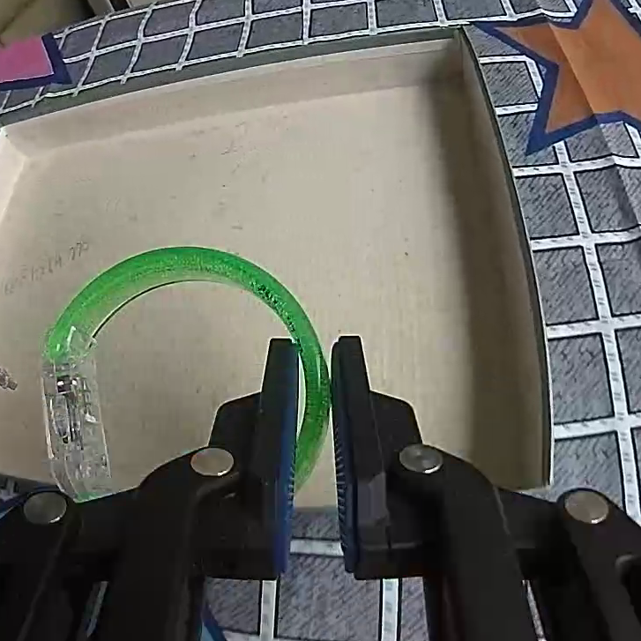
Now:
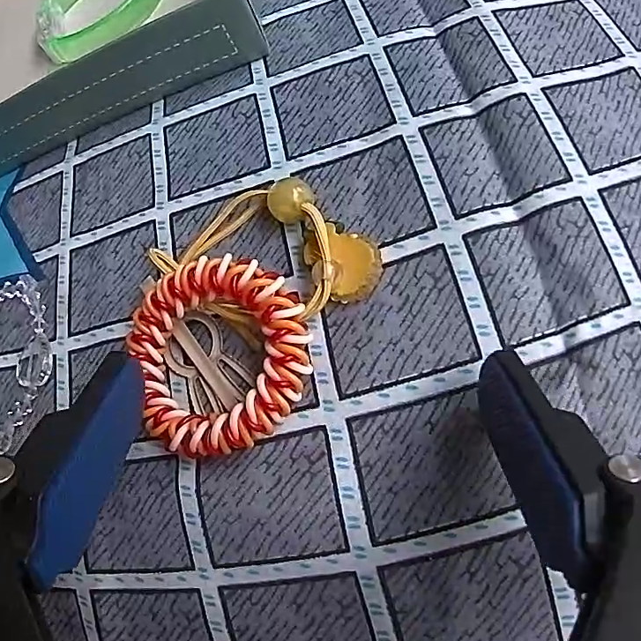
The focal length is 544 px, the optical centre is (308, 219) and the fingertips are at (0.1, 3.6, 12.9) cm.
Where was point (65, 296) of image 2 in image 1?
out of view
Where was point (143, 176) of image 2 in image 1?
[369, 605]
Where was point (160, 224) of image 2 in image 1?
out of view
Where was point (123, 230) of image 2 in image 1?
out of view
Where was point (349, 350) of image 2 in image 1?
out of view
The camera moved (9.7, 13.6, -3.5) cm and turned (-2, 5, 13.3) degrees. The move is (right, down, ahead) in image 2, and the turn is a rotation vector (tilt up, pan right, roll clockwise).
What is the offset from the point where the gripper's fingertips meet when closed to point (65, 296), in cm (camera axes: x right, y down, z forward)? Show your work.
Same point in image 1: out of view, so can't triangulate
Depth: about 17.7 cm
Right of the camera: about -8.6 cm
Down from the camera: about 2.7 cm
From the fingertips = (right, down, depth) - fingertips = (-8.6, 2.7, 17.7) - (0.1, 3.6, 12.9) = (-8.7, -0.9, 4.8) cm
Between the fingers? no
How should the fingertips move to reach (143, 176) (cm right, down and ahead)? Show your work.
Same point in image 1: (369, 605)
Lens distortion: too large to triangulate
Depth: about 19.2 cm
Right of the camera: about -6.0 cm
Down from the camera: about -1.6 cm
From the fingertips = (right, down, depth) - fingertips = (-6.0, -1.6, 19.2) - (0.1, 3.6, 12.9) = (-6.1, -5.2, 6.3) cm
Between the fingers? no
